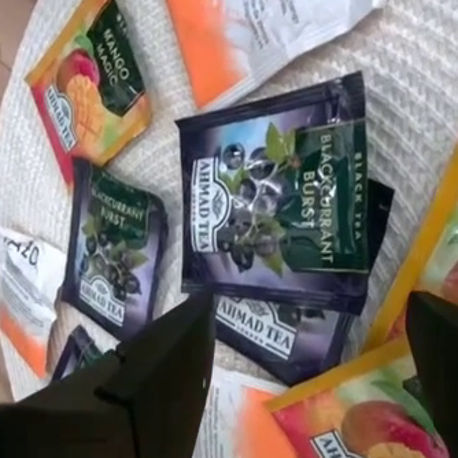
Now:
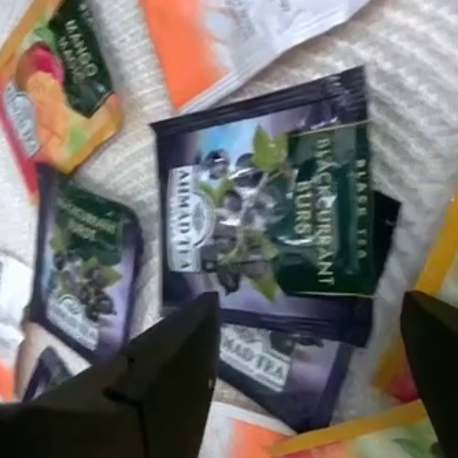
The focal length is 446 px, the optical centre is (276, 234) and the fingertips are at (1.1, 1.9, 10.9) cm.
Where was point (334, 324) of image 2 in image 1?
[333, 296]
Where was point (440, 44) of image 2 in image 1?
[428, 51]
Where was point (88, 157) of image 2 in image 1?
[120, 151]
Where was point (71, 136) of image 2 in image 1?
[105, 133]
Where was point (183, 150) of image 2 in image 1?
[204, 144]
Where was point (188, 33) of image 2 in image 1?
[211, 41]
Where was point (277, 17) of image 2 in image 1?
[289, 27]
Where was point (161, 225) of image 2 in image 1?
[183, 212]
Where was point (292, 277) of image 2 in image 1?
[298, 256]
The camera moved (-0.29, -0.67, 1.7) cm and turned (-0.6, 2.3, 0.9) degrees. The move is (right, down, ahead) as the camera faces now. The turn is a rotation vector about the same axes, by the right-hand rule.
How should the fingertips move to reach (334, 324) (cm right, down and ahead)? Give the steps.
Same point in image 1: (333, 296)
Lens distortion: small
Corrected for the turn = (333, 296) rotated by (0.6, -2.3, -0.9) degrees = (316, 290)
Shift in y = 290 − 324 = -34 px
Pixels from centre = 290 − 234 = 56 px
Depth = (focal length × move down − pixels from centre × move ahead) ÷ shift = (446 × (-0.67) − 56 × 1.7) ÷ (-34) = (-298.82 − 95.2) ÷ (-34) = -394.02 ÷ (-34) = 11.6 cm
Right of the camera = (x − centre x) × depth ÷ focal length = (334 − 276) × 11.6 ÷ 446 = 1.5 cm
Down from the camera = (y − centre y) × depth ÷ focal length = (324 − 234) × 11.6 ÷ 446 = 2.3 cm
From the fingertips = (right, down, depth) − fingertips = (1.5, 2.3, 11.6) − (1.1, 1.9, 10.9) = (0.4, 0.4, 0.7) cm
If I closed now, would that point be between the fingertips? yes
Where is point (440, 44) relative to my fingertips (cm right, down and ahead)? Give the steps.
Same point in image 1: (428, 51)
Lens distortion: small
Corrected for the turn = (428, 51) rotated by (0.6, -2.3, -0.9) degrees = (406, 46)
Shift in x = 406 − 440 = -34 px
Pixels from centre = 406 − 276 = 130 px
Depth = (focal length × move right − pixels from centre × move ahead) ÷ shift = (446 × (-0.29) − 130 × 1.7) ÷ (-34) = (-129.34 − 221) ÷ (-34) = -350.34 ÷ (-34) = 10.3 cm
Right of the camera = (x − centre x) × depth ÷ focal length = (440 − 276) × 10.3 ÷ 446 = 3.8 cm
Down from the camera = (y − centre y) × depth ÷ focal length = (44 − 234) × 10.3 ÷ 446 = -4.4 cm
From the fingertips = (right, down, depth) − fingertips = (3.8, -4.4, 10.3) − (1.1, 1.9, 10.9) = (2.7, -6.3, -0.6) cm
If I closed now, would that point be between the fingertips? no
